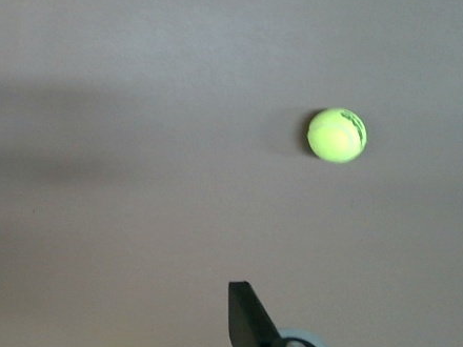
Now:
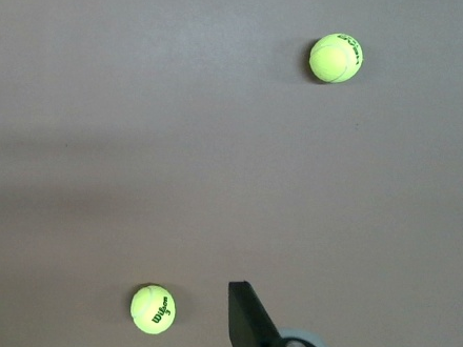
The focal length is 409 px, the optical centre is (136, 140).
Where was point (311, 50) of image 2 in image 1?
[311, 125]
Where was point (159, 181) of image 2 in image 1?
[135, 254]
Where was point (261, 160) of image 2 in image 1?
[247, 235]
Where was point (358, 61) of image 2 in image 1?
[361, 144]
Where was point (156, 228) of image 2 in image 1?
[129, 303]
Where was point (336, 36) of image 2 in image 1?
[339, 113]
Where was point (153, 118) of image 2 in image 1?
[131, 186]
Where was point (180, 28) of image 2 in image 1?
[167, 90]
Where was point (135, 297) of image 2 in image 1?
out of view
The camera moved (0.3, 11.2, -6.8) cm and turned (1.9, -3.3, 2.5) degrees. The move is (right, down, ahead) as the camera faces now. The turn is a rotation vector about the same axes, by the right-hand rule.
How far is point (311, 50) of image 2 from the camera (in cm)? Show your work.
Same point in image 1: (311, 125)
Lens distortion: small
Corrected for the turn = (311, 125) rotated by (-1.9, 3.3, -2.5) degrees = (339, 130)
Disparity in y = 130 - 50 = 80 px
Pixels from centre = 130 - 140 = -10 px
Depth = (focal length × move down - pixels from centre × move ahead) / disparity = (409 × 11.2 - (-10) × (-6.8)) / 80 = (4580.8 - 68) / 80 = 4512.8 / 80 = 56.4 cm
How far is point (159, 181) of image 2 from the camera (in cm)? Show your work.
Same point in image 1: (135, 254)
Lens distortion: small
Corrected for the turn = (135, 254) rotated by (-1.9, 3.3, -2.5) degrees = (164, 268)
Disparity in y = 268 - 181 = 87 px
Pixels from centre = 268 - 140 = 128 px
Depth = (focal length × move down - pixels from centre × move ahead) / disparity = (409 × 11.2 - 128 × (-6.8)) / 87 = (4580.8 - (-870.4)) / 87 = 5451.2 / 87 = 62.7 cm
